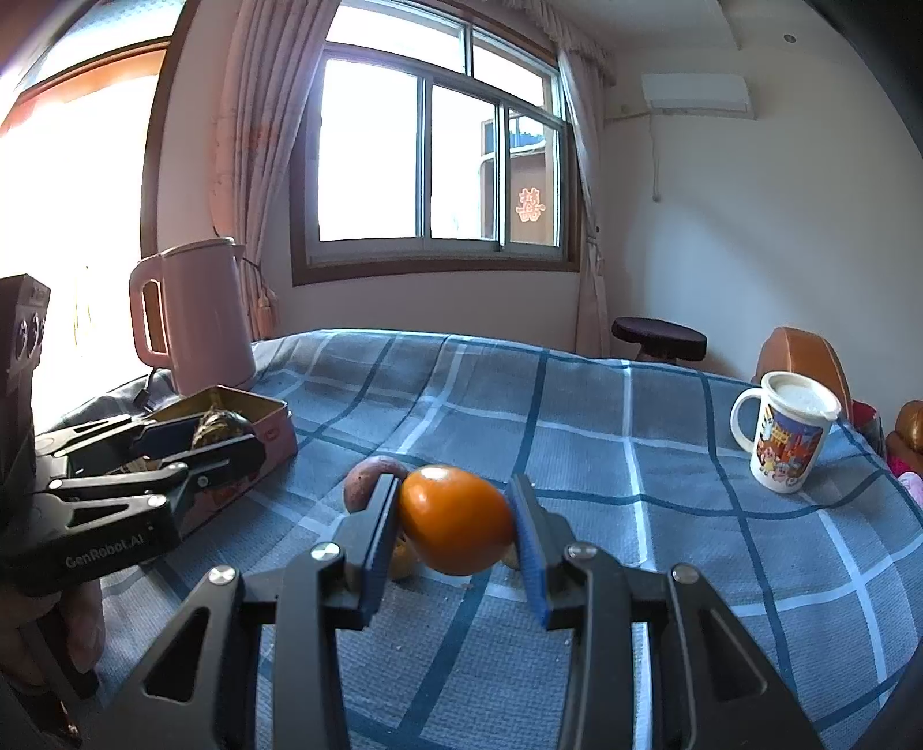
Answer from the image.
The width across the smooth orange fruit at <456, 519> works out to 3 cm.
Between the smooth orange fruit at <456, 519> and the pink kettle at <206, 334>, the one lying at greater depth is the pink kettle.
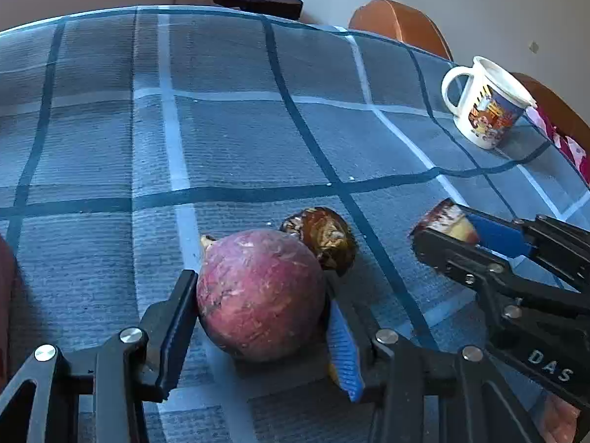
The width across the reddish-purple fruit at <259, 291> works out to 4 cm.
